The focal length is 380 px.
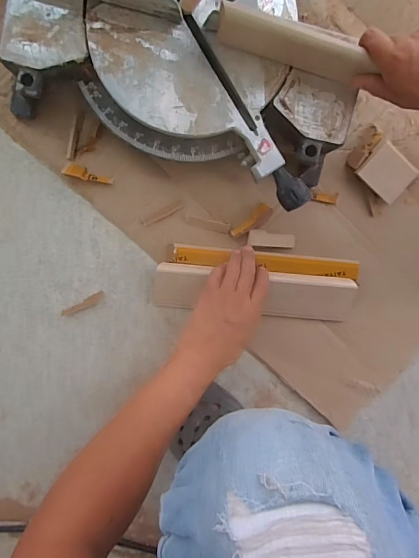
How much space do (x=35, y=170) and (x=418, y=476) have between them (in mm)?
787

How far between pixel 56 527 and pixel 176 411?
6.18 inches

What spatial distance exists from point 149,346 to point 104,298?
10.3 centimetres

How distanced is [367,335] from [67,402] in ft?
1.570

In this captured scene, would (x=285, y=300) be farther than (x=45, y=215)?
Yes

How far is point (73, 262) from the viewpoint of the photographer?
1.881 ft

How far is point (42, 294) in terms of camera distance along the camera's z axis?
0.576 metres

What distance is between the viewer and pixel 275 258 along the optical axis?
58.3 centimetres

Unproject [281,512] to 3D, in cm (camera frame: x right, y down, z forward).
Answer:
(3.6, 11.6, 20.8)

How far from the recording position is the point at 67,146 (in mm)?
525

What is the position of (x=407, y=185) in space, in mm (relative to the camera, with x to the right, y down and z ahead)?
(294, -143, 577)

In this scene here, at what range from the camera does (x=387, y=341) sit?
2.066ft

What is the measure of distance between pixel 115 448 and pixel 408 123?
59.0cm

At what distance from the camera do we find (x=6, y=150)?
1.722 feet

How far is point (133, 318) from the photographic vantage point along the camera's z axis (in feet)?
1.964

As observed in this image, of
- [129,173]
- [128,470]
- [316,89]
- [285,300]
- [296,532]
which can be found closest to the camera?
[296,532]

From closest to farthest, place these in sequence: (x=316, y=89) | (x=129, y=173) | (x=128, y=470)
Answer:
(x=128, y=470), (x=316, y=89), (x=129, y=173)

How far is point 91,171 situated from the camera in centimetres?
53.5

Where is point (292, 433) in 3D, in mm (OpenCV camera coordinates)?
(49, 92, 245)

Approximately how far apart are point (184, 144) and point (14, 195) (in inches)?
10.47

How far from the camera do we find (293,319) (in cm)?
61.9

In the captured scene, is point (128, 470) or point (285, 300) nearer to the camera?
point (128, 470)

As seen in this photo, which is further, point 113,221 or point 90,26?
point 113,221
